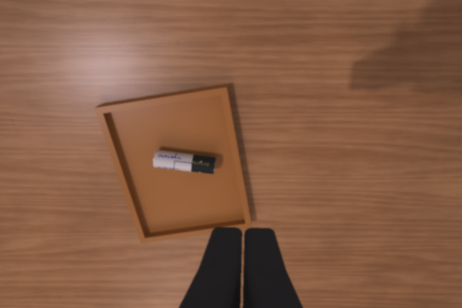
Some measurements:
Prompt: How far in the gripper's pointing direction does the tray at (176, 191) lie beyond the fingertips?
a) 24.9 cm b) 10.8 cm c) 16.4 cm
Response: c

Prompt: What translation of the gripper, in its own frame, lands the fingertips on the surface at (26, 56)?
a) right by 16.7 cm / down by 4.1 cm / forward by 16.5 cm b) right by 16.7 cm / up by 4.1 cm / forward by 16.5 cm c) left by 16.7 cm / up by 4.1 cm / forward by 16.5 cm d) left by 16.7 cm / down by 4.1 cm / forward by 16.5 cm
Response: c

Prompt: Along the approach direction, how far is the battery past the fingertips?
a) 28.0 cm b) 8.2 cm c) 4.4 cm d) 15.1 cm
Response: d

Prompt: How close are the fingertips to the surface at (332, 211), distance-wise?
a) 14.2 cm b) 32.5 cm c) 9.4 cm d) 21.5 cm
Response: d

